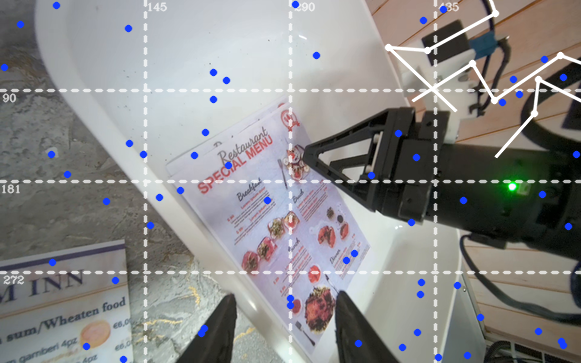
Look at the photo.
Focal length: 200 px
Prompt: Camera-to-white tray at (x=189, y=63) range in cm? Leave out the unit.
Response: 16

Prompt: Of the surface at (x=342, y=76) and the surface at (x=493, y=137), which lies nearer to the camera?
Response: surface at (x=342, y=76)

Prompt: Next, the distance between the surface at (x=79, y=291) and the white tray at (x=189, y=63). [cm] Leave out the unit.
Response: 16

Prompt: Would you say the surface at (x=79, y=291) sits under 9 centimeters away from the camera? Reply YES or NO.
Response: NO

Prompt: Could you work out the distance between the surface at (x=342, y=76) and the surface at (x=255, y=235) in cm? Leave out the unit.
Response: 20

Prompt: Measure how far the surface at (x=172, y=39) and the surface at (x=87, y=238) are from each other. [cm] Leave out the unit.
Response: 14

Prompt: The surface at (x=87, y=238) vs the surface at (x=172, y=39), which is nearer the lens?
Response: surface at (x=87, y=238)

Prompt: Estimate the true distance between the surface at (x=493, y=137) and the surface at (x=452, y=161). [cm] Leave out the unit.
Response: 30

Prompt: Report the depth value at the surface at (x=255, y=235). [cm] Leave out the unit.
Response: 18

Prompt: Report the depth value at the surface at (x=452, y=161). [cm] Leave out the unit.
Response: 13

